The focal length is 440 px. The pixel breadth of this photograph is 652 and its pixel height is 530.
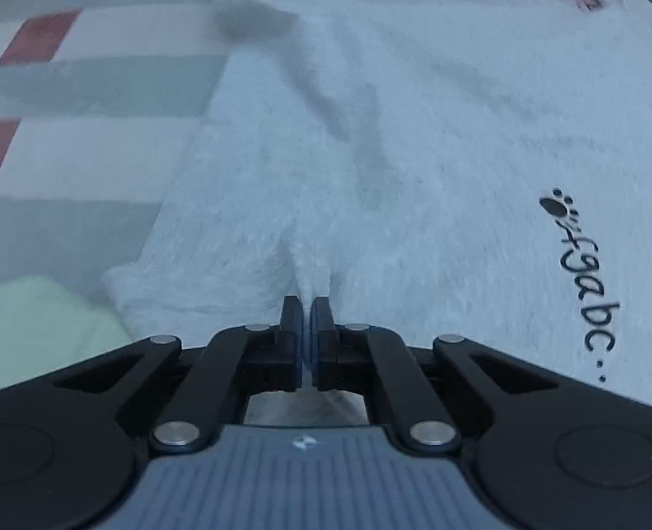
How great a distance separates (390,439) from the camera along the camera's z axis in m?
0.066

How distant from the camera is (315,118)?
0.872ft

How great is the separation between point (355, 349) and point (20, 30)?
1.451 feet

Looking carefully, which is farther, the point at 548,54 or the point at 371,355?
the point at 548,54

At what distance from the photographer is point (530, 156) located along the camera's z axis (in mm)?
270

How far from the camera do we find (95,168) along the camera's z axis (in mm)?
256

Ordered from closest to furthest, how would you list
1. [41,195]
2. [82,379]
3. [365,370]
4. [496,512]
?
[496,512] < [82,379] < [365,370] < [41,195]

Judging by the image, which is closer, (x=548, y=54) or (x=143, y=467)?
(x=143, y=467)

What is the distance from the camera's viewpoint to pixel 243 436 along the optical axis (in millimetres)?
64

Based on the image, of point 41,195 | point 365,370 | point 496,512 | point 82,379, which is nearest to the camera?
point 496,512

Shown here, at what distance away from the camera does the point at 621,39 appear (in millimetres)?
347

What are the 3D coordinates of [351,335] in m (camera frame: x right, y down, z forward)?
(0.007, 0.018, 0.111)

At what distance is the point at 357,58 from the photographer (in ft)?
0.923

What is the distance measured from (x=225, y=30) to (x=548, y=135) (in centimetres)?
26.7

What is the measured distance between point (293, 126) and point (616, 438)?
0.808 ft

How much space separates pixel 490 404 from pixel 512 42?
0.353 m

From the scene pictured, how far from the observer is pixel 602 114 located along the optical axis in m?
0.295

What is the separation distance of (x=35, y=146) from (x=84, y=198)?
2.86 inches

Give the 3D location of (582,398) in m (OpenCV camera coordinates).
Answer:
(0.049, 0.026, 0.069)

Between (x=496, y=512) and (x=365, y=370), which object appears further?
(x=365, y=370)

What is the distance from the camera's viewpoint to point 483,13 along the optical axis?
0.329 m

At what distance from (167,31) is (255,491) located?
0.359m

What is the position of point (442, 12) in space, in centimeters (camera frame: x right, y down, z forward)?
(10.5, -21.6, 32.1)
